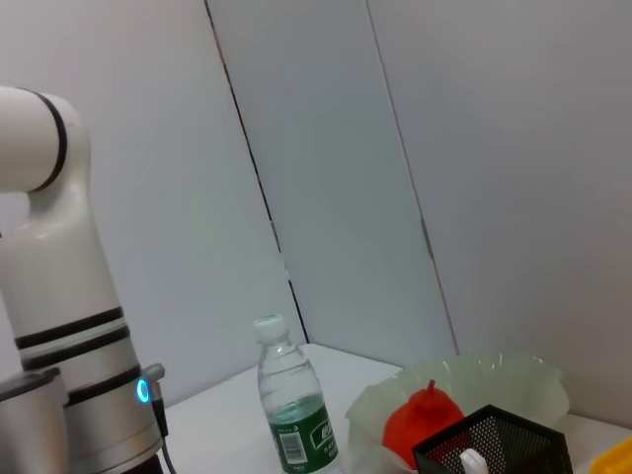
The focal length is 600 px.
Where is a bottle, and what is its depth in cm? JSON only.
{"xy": [291, 416], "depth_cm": 57.7}
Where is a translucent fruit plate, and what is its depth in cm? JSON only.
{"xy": [504, 379], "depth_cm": 64.1}
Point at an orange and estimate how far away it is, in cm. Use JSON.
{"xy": [420, 420], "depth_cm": 56.0}
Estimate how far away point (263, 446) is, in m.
0.734
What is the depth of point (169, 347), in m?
0.970
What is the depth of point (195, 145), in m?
0.990
